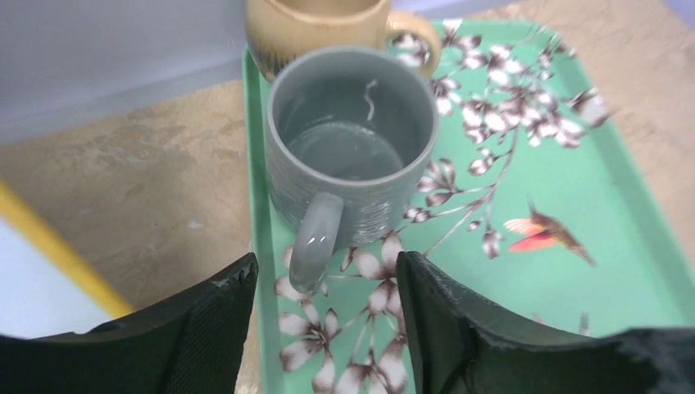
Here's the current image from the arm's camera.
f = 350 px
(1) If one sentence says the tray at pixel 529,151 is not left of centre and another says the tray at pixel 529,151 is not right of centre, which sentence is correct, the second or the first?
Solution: The first
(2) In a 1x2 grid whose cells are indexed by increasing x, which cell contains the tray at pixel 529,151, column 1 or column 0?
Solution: Column 1
